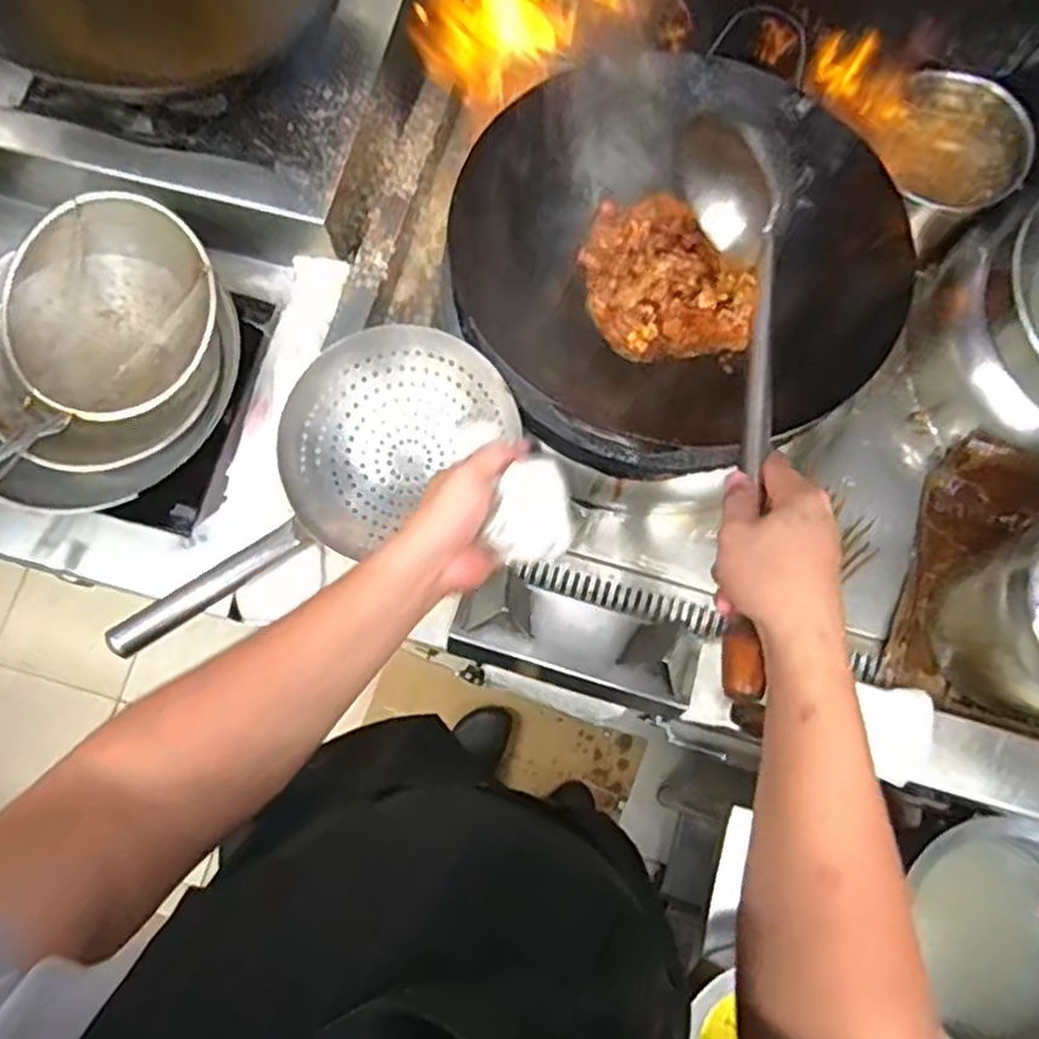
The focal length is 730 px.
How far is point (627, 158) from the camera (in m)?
0.657
